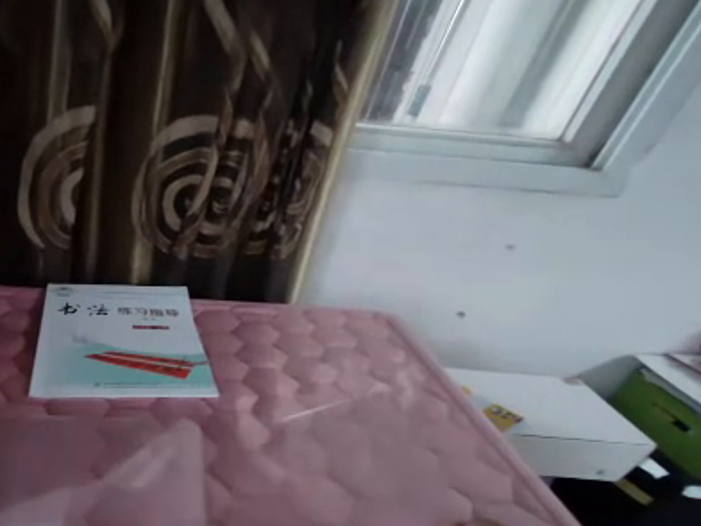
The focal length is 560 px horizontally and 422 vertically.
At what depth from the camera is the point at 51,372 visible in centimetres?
57.2

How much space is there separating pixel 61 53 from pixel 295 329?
0.566m

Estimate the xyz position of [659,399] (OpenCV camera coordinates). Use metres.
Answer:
(0.646, 0.412, 1.515)

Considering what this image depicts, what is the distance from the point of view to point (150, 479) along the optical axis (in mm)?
465

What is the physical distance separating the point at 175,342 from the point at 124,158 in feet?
1.137

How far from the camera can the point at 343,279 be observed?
1.143 m

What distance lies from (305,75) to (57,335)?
528 millimetres

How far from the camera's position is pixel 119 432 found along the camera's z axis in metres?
0.517

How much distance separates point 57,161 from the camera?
0.653 meters

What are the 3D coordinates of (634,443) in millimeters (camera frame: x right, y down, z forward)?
(453, 411, 1132)

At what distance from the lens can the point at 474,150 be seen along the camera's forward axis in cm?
107.1

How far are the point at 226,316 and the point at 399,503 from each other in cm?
40.2

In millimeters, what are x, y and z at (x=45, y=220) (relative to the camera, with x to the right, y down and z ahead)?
(-401, -83, 695)

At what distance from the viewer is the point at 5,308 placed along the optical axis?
2.226ft

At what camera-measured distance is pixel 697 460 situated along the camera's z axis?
4.713ft

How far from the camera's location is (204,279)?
844 mm

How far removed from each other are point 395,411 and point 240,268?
359 mm
